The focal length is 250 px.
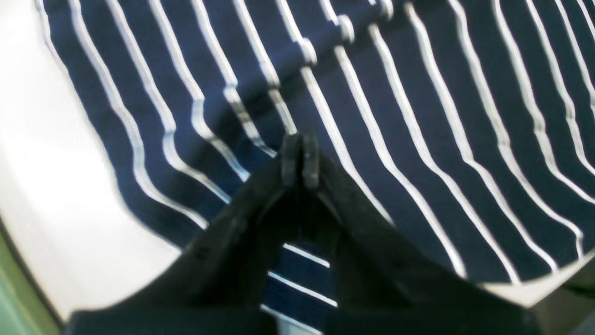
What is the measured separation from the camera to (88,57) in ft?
0.613

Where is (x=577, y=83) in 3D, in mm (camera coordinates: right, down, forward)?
(209, -66, 188)

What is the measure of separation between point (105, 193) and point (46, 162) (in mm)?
54

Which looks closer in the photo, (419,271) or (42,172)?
(419,271)

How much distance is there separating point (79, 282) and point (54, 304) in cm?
3.4

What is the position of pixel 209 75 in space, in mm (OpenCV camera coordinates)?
(-69, -70, 186)

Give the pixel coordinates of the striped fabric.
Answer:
(419,116)

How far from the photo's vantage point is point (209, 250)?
0.204 ft

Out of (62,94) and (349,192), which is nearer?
(349,192)

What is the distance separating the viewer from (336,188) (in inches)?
3.16

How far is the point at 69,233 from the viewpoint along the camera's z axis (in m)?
0.209

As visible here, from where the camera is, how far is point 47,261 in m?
0.213

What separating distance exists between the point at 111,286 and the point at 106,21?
213mm

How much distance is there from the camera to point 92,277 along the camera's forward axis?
214mm

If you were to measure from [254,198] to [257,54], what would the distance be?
14.2 cm

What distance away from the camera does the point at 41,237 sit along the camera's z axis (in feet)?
0.689

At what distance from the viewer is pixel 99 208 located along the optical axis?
0.206 metres
